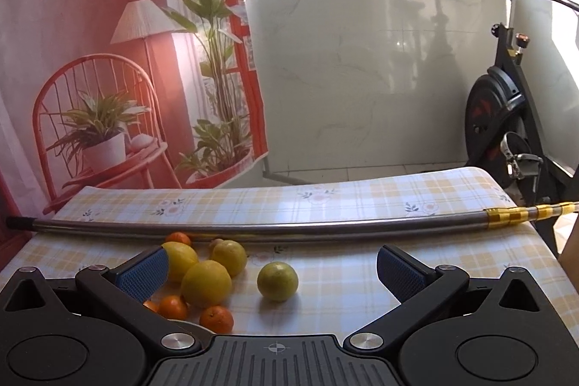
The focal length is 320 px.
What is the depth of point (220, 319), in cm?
31.6
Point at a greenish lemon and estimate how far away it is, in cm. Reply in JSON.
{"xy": [278, 281], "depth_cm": 34.6}
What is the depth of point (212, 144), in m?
1.177
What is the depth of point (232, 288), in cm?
39.0
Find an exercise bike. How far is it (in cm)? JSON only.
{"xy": [511, 113], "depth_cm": 84.7}
